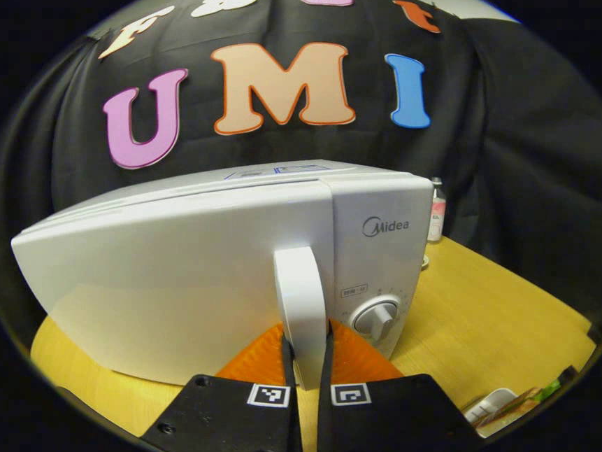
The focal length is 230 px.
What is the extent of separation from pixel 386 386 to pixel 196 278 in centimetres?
10.7

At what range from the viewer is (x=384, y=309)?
134mm

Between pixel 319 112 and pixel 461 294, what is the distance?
56.5cm

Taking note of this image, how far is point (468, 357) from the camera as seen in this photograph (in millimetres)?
182

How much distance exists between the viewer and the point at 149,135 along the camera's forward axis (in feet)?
1.477

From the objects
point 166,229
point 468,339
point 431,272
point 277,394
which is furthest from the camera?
point 431,272

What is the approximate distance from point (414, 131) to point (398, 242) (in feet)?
2.001

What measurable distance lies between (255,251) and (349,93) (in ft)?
1.919

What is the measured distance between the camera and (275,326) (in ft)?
0.405

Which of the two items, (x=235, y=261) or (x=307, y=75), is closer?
(x=235, y=261)

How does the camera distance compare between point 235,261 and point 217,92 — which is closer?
point 235,261

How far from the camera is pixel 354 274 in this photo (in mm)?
126

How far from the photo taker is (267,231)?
0.347ft

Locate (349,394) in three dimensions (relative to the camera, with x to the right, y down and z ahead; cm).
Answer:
(1.7, 7.0, 5.9)

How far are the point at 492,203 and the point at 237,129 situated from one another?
0.928 metres

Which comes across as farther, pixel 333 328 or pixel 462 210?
pixel 462 210

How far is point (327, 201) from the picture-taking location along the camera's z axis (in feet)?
0.349

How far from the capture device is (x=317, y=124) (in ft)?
1.691

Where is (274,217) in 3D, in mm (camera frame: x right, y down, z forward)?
(-12, -4, 104)

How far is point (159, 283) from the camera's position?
0.345 feet

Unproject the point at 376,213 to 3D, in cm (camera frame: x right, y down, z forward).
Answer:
(4.0, -0.8, 11.5)

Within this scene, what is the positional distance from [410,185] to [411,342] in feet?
0.839

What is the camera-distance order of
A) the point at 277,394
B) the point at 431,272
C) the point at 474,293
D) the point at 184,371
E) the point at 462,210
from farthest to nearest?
the point at 462,210 → the point at 431,272 → the point at 474,293 → the point at 184,371 → the point at 277,394
